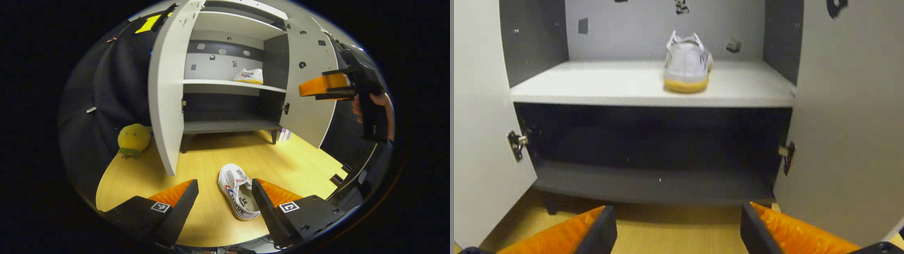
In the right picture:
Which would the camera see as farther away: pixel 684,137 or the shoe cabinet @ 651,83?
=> Pixel 684,137.
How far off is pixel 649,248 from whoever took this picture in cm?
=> Around 45.6 cm.
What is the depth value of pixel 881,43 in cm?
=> Around 16.7 cm.
